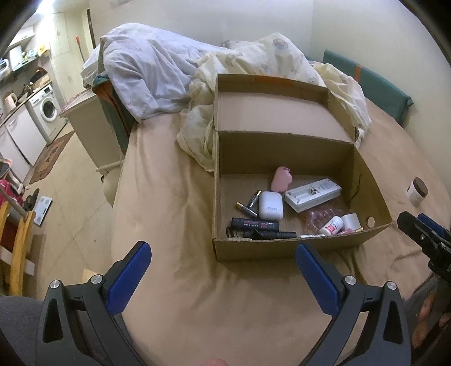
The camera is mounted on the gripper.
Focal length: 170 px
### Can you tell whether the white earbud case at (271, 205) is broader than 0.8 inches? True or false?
True.

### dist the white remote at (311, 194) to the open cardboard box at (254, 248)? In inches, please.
That's roughly 7 inches.

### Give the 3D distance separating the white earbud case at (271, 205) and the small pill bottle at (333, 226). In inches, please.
Around 5 inches.

